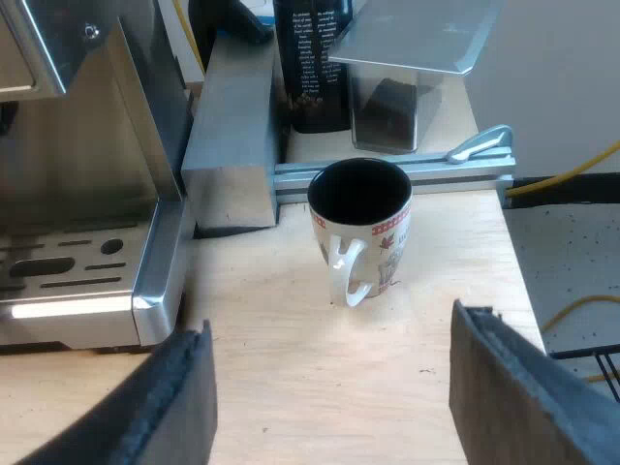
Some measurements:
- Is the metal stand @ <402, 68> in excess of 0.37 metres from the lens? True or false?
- True.
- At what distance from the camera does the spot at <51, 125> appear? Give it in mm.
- 504 millimetres.
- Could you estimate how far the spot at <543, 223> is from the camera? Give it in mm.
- 1709 millimetres.
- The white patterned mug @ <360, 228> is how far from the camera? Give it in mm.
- 436 millimetres.
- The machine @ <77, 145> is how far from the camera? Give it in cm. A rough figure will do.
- 52 centimetres.
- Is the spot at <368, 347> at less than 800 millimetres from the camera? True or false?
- True.
